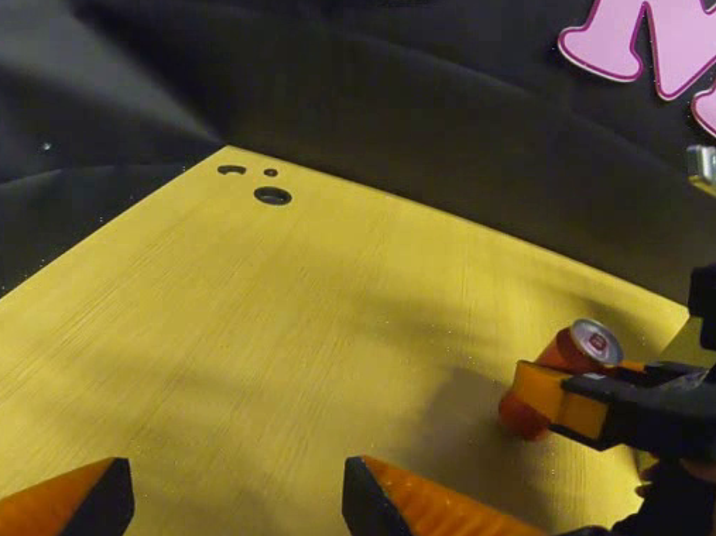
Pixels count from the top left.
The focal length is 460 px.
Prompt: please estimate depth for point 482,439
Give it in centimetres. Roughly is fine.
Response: 37 cm

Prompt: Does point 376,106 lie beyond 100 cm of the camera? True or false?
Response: False

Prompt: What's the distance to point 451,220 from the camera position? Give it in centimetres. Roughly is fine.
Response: 73 cm

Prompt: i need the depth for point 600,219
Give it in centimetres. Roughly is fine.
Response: 64 cm

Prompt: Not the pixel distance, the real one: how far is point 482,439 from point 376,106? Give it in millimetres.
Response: 480 mm

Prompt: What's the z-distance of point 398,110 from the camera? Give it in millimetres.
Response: 589 mm

